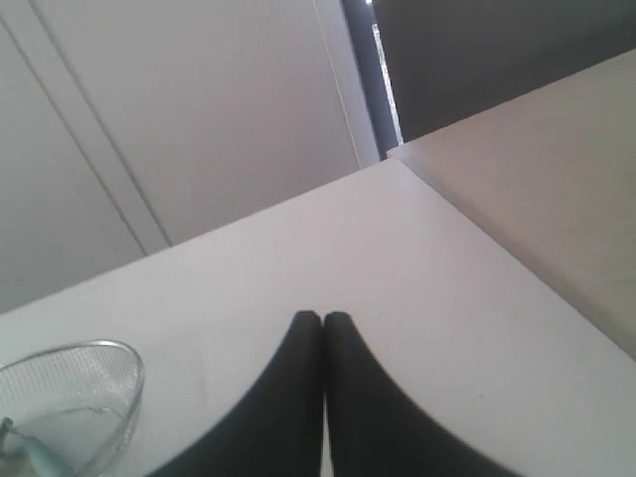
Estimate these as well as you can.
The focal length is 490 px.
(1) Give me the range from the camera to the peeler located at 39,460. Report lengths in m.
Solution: That's 0.511m.
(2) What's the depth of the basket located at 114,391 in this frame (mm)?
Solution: 564mm, roughly.
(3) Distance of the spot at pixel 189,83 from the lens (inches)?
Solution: Roughly 41.0in from the viewpoint.
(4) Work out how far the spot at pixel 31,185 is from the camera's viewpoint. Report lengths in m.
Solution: Around 1.083m.
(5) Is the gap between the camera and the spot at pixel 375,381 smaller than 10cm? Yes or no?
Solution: yes
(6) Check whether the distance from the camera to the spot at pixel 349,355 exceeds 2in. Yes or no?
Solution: yes
